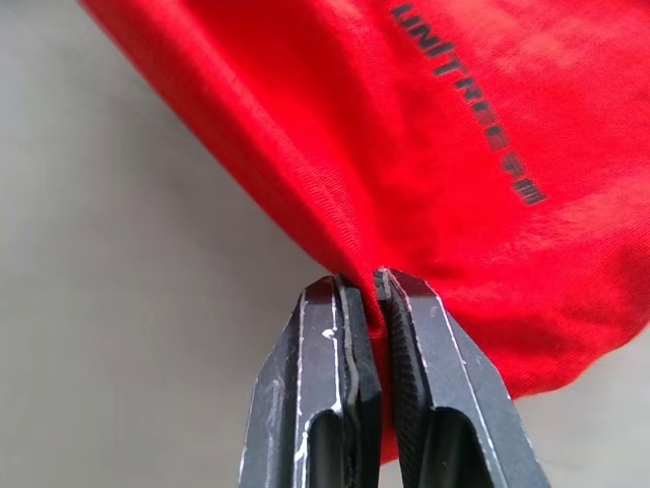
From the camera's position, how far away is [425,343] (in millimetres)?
67

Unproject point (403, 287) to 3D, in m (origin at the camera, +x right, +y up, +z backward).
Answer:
(0.016, -0.009, -0.079)

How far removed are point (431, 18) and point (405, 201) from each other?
0.195ft

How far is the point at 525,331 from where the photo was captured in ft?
0.342

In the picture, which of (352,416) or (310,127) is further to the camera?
(310,127)

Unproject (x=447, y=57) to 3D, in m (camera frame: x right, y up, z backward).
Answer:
(0.037, 0.057, -0.121)

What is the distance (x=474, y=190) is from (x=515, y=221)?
0.048 ft

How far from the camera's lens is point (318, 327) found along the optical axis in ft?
0.229

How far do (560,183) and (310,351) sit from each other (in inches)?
3.97

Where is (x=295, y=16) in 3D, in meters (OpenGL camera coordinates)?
(-0.009, 0.065, -0.113)

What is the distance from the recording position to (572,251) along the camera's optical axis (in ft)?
0.364

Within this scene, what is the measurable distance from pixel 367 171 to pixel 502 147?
0.044m

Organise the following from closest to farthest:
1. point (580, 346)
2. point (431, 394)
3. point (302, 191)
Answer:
point (431, 394) → point (302, 191) → point (580, 346)

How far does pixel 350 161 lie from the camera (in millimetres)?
115

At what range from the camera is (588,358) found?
109 mm

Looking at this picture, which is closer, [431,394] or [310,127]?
[431,394]

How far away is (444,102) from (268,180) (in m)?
0.069

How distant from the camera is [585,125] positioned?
0.130 meters

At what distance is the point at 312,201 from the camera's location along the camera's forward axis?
8.2cm

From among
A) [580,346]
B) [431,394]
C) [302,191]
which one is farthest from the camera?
[580,346]

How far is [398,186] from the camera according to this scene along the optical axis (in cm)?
11.5

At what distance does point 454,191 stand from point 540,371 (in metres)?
0.054
